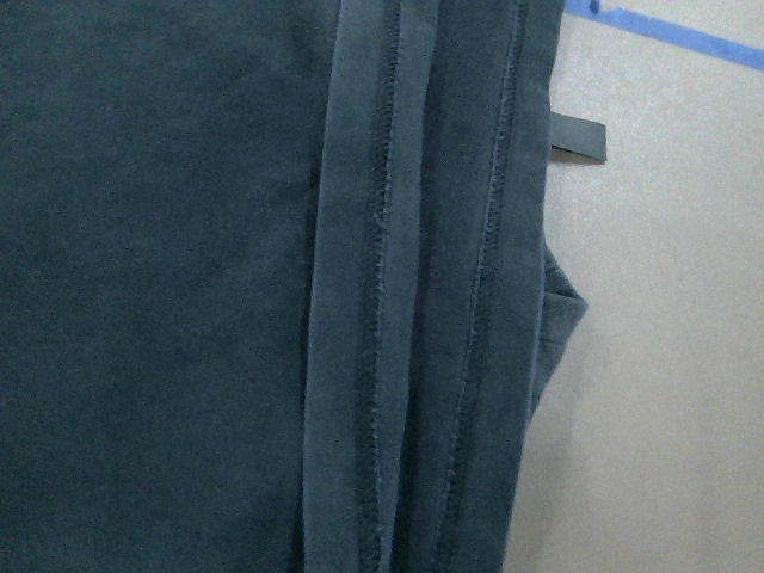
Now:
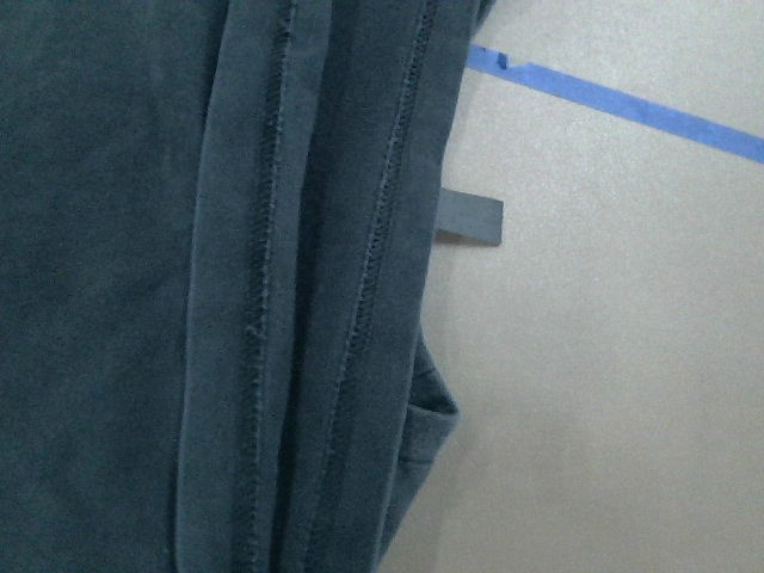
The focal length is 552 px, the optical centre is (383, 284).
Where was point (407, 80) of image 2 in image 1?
[517, 16]
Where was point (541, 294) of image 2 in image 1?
[647, 205]
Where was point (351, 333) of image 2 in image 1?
[485, 229]
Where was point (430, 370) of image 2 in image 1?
[554, 268]
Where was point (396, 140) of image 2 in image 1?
[511, 67]
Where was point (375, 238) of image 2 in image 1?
[499, 148]
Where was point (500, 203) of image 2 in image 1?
[603, 126]
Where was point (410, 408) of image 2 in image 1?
[545, 293]
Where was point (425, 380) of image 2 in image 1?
[552, 275]
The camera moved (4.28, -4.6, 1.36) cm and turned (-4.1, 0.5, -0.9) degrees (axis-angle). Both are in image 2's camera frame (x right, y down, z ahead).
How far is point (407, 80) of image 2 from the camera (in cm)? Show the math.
In image 1: (517, 16)
Lens distortion: small
Corrected for the turn = (517, 16) rotated by (4.1, -0.5, 0.9) degrees = (522, -32)
Shift in x = 522 - 407 = 115 px
Pixels from centre = 522 - 383 = 139 px
Depth = (focal length · move right - pixels from centre · move ahead) / shift = (552 · 4.28 - 139 · 1.36) / 115 = (2362.56 - 189.04) / 115 = 2173.52 / 115 = 18.9 cm
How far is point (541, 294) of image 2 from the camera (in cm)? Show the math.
In image 1: (647, 205)
Lens distortion: small
Corrected for the turn = (647, 205) rotated by (4.1, -0.5, 0.9) degrees = (646, 169)
Shift in y = 169 - 294 = -125 px
Pixels from centre = 169 - 284 = -115 px
Depth = (focal length · move down - pixels from centre · move ahead) / shift = (552 · (-4.6) - (-115) · 1.36) / (-125) = (-2539.2 - (-156.4)) / (-125) = -2382.8 / (-125) = 19.1 cm
